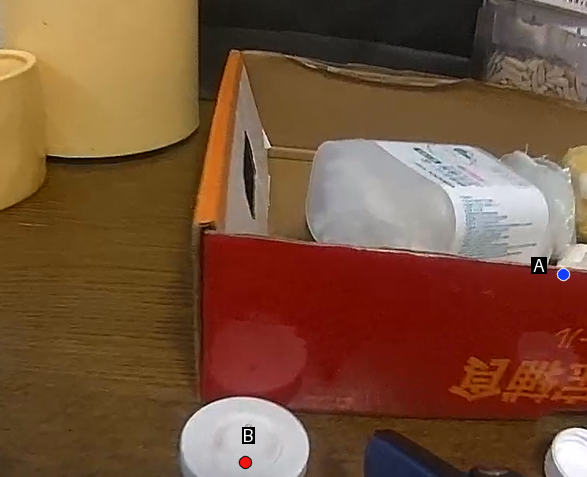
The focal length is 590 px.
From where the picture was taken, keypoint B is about 6.5 inches away.
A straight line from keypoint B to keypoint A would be 4.4 inches long.
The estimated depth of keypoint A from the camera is 6.5 inches.
